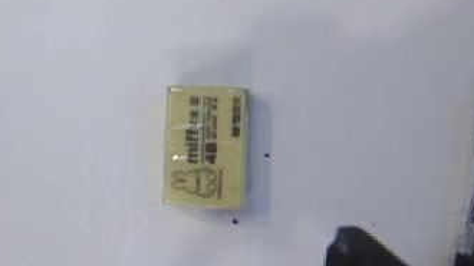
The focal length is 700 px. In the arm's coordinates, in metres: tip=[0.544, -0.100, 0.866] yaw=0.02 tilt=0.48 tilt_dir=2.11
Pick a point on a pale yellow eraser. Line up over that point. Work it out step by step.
Pale yellow eraser: pixel (208, 150)
Spot straight below the gripper: (202, 195)
Gap right in the image ≈ 0.001 m
Gap up in the image ≈ 0.012 m
Image right, in the arm's axes = (cos(yaw), sin(yaw)) = (cos(0.02), sin(0.02)) = (1.000, 0.020)
Image up, in the arm's axes = (-sin(yaw), cos(yaw)) = (-0.020, 1.000)
Move = gap right × image right + gap up × image up = 0.001 × (1.000, 0.020) + 0.012 × (-0.020, 1.000) = (0.001, 0.012) m
New position = tip + move = (0.544, -0.100) + (0.001, 0.012) = (0.545, -0.088) m
Length of the move = √(0.001² + 0.012²) = 0.012 m
Lined up already (within 0.02 m)? 0.012 < 0.02, so yes
